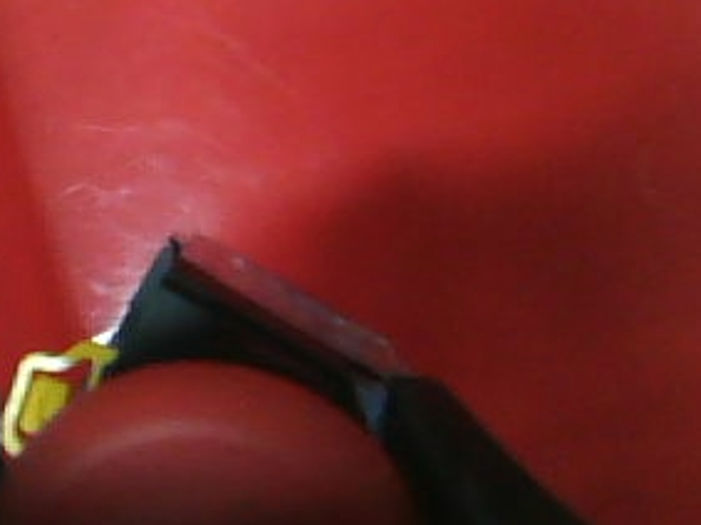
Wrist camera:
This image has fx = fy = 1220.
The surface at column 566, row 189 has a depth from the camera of 0.23m.
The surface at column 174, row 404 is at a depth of 0.09m.
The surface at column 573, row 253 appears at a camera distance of 0.23m.
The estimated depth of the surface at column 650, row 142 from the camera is 0.23m.
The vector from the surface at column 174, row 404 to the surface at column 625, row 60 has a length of 0.16m.
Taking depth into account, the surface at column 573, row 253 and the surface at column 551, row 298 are 0.01m apart.
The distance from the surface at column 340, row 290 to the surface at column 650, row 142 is 0.06m.
